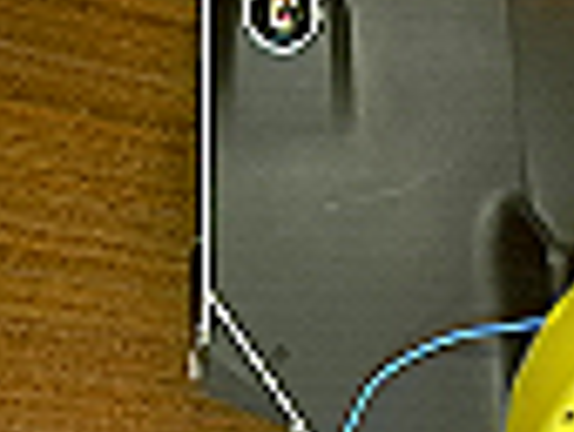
How far away from the viewer does pixel (178, 340) sit? Roughly is fine. Reply in plain English. -> Pixel (178, 340) sits about 0.71 meters away.
How far into the scene is pixel (503, 23), counting from the camera? Roughly is fine. Reply in plain English. -> Pixel (503, 23) sits about 0.46 meters away.
If you measured straight from pixel (388, 212) to pixel (503, 23) with a ruler, what would you get? Roughly is fine. Reply in plain English. -> Straight line: 0.18 meters.
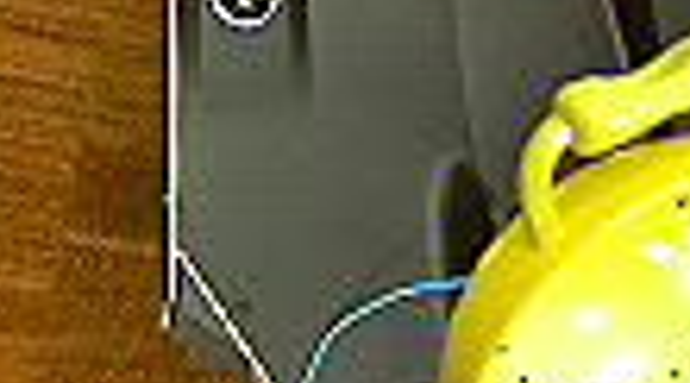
How far away from the viewer does pixel (504, 65) sit? Roughly is fine. Reply in plain English. -> Pixel (504, 65) sits about 0.52 meters away.
How far into the scene is pixel (329, 185), counting from the camera? Roughly is fine. Reply in plain English. -> Pixel (329, 185) sits about 0.44 meters away.
If you measured straight from pixel (216, 317) to pixel (329, 185) with a ruler, what would you get? Roughly is fine. Reply in plain English. -> Straight line: 0.13 meters.
